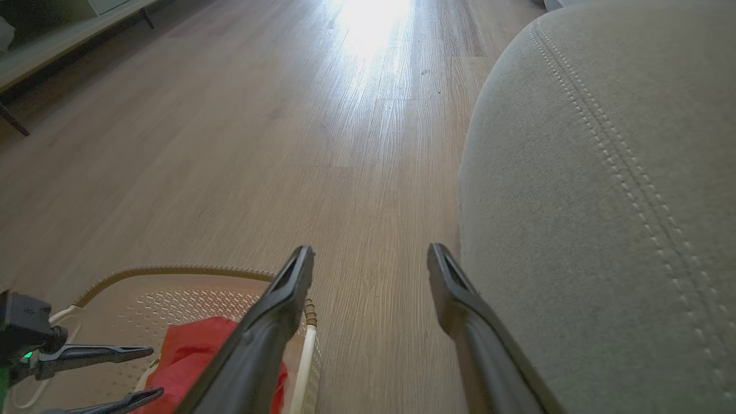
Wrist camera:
does the seat at pixel x=604, y=201 sit further than 8.4cm away from the lens
Answer yes or no. Answer: yes
Estimate the distance between the camera and the spot at x=570, y=169. (Unit: cm) Answer: 17.6
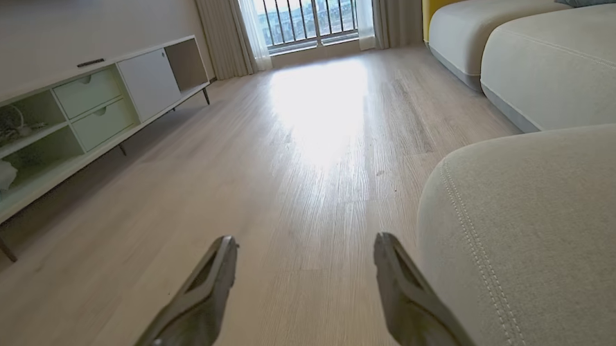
does the seat at pixel x=599, y=245 sit further than 50cm away from the lens
Answer yes or no. Answer: no
Estimate the distance between the camera and the spot at x=274, y=105. (Unit: cm) Answer: 221.1
